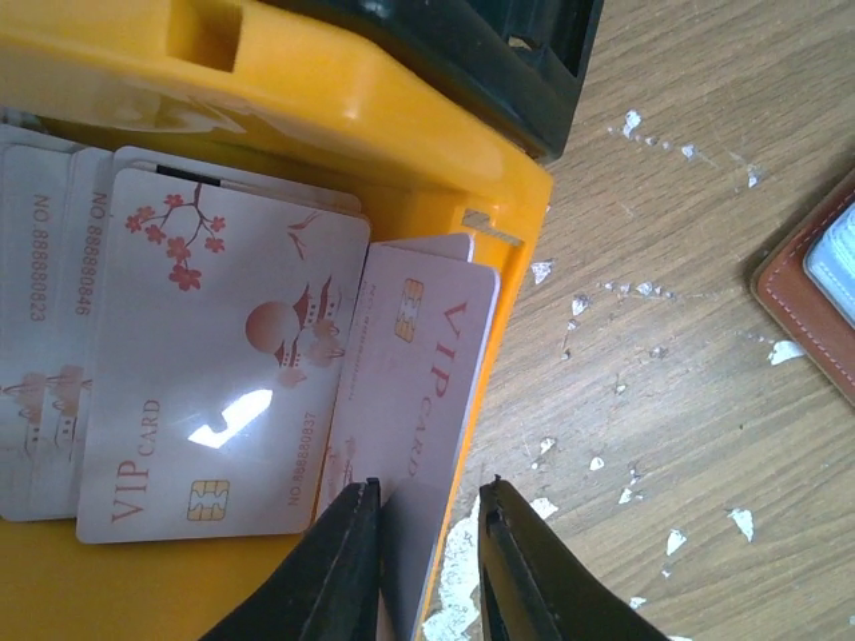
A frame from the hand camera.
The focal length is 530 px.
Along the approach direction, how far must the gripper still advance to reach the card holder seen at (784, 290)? 66 millimeters
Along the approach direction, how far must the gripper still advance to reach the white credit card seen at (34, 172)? 36 millimeters
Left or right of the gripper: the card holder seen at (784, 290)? Right
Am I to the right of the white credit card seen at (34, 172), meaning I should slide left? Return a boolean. True
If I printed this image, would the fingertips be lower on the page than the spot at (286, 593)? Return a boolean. False
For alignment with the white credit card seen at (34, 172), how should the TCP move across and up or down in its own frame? Left: 80 millimeters; up: 55 millimeters
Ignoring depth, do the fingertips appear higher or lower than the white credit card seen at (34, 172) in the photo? Lower
